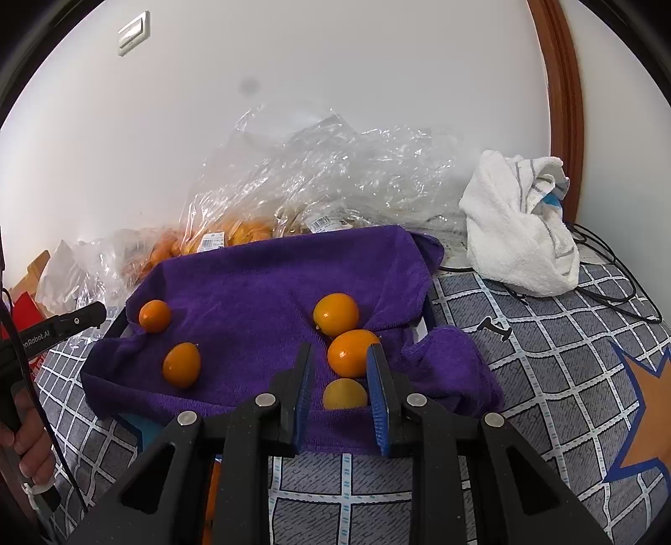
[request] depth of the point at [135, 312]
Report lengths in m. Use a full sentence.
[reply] Seen from the camera, the point at [135, 312] lies at a depth of 0.237 m.
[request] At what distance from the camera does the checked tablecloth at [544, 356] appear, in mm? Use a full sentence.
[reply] The checked tablecloth at [544, 356] appears at a camera distance of 147 mm.
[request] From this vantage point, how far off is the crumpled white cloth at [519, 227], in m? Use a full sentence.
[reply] The estimated depth of the crumpled white cloth at [519, 227] from the camera is 0.184 m.
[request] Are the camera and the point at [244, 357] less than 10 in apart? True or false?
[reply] true
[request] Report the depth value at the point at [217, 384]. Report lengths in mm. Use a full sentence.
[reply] The camera sees the point at [217, 384] at a depth of 176 mm.
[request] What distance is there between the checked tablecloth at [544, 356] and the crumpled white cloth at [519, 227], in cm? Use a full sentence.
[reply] The estimated distance from the crumpled white cloth at [519, 227] to the checked tablecloth at [544, 356] is 11.3 cm.
